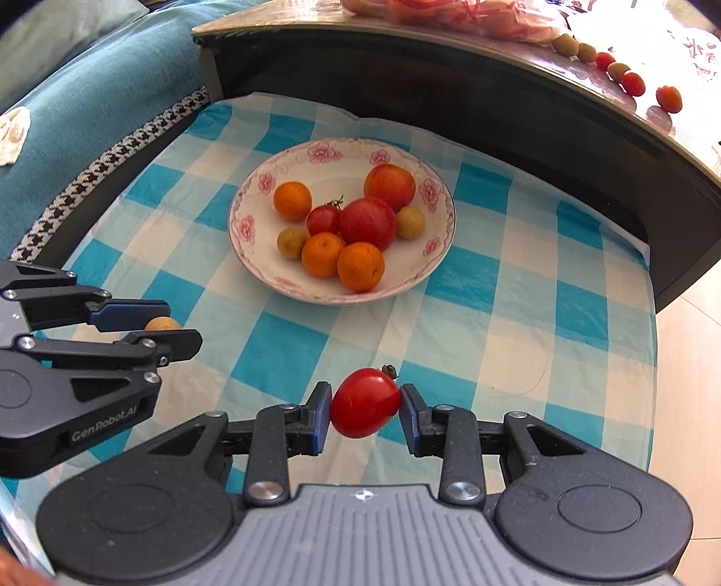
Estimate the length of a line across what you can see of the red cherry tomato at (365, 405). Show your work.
Physical size ≈ 2.9 cm
Edges: (358, 369), (371, 434)
Apparent size = √((371 - 358)² + (434 - 369)²) = 66 px
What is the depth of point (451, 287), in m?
0.263
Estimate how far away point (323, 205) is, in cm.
26.5
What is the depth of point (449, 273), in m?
0.270
